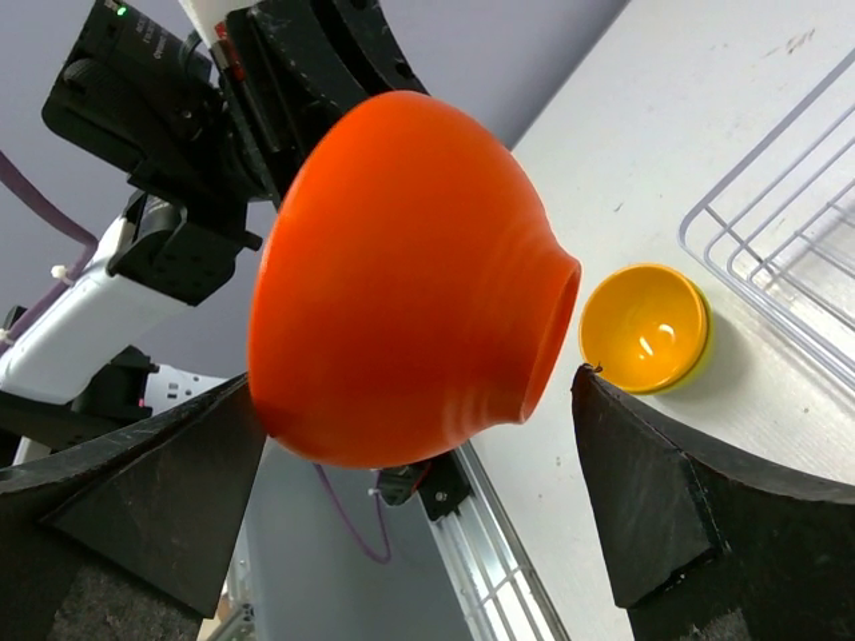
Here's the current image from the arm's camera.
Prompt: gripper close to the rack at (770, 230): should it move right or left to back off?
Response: left

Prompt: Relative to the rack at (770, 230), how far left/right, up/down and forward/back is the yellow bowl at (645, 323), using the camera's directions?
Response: left 10.0 centimeters, then down 8.2 centimeters, then forward 2.6 centimeters

